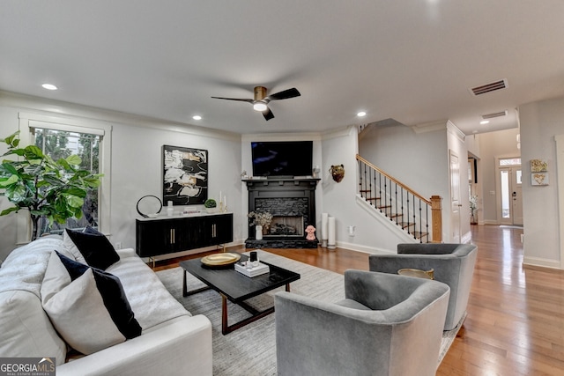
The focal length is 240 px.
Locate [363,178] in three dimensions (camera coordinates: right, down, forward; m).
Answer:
(2.04, -0.24, 5.93)

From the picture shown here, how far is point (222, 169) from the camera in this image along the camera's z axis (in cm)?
545

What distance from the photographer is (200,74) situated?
280 centimetres

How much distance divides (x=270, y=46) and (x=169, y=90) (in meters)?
1.70

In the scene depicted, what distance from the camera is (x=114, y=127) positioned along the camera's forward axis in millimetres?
4066

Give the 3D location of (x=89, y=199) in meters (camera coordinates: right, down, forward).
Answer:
(-3.19, 0.19, 3.93)

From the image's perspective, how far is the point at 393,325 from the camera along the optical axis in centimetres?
99

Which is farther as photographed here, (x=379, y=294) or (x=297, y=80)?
(x=297, y=80)

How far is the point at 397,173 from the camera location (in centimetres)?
557

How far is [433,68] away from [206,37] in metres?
2.45

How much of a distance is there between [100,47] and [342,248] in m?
5.03

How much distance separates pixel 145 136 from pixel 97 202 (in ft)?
4.55

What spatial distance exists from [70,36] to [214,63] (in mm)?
1235

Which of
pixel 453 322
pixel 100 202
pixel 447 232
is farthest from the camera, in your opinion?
pixel 447 232

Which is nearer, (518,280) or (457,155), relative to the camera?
(518,280)

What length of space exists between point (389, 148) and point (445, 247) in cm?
378

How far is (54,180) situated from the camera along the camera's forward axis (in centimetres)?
294

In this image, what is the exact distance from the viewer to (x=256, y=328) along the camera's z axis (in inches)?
87.0

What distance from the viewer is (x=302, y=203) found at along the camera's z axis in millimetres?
5598

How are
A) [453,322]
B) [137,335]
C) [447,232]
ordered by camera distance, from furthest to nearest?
1. [447,232]
2. [453,322]
3. [137,335]

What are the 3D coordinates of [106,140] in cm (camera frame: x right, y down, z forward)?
(-295, -80, 398)

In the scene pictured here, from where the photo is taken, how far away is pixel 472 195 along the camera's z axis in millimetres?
8484
